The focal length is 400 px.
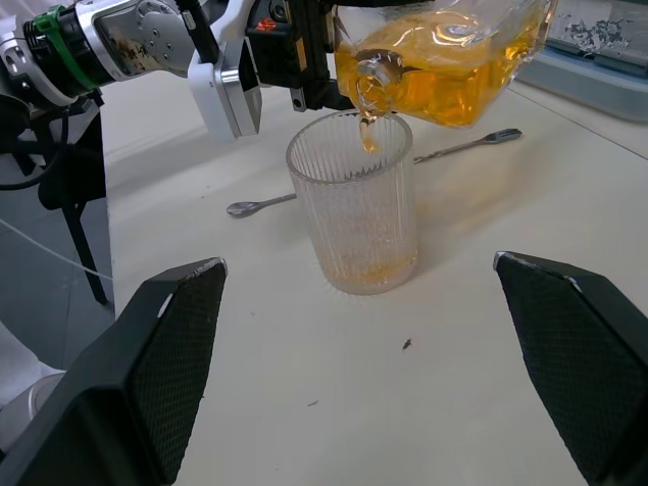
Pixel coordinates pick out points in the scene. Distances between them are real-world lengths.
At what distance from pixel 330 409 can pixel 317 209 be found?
0.105m

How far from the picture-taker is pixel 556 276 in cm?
7.8

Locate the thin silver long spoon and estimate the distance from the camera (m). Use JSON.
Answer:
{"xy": [245, 209], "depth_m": 0.329}

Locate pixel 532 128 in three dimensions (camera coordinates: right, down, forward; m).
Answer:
(0.178, -0.098, 0.340)

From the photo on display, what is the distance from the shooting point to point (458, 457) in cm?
18.4

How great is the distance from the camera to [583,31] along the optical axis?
0.323 metres

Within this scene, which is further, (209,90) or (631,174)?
(631,174)

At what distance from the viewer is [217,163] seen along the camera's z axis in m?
0.385

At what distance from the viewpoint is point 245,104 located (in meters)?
0.211

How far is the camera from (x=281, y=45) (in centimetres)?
21.3

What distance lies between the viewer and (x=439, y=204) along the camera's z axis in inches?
11.75

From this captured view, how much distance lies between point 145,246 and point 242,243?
8.3 centimetres

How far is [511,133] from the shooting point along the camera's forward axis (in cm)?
33.6

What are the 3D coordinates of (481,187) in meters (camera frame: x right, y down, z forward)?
(0.119, -0.042, 0.302)

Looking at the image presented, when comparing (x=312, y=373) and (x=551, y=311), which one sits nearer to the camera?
(x=551, y=311)

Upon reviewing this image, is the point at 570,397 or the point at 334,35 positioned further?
the point at 334,35

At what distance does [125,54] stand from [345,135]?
18.2 centimetres

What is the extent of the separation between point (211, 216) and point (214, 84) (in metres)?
0.149
